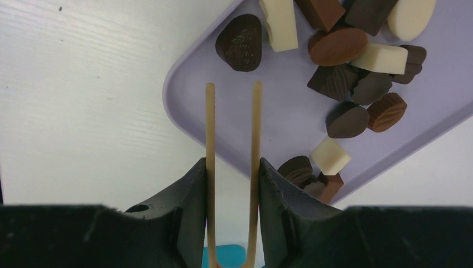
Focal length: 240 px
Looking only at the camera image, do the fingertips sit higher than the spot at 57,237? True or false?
true

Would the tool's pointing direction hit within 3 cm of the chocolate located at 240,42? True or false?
false

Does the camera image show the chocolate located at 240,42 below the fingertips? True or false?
false

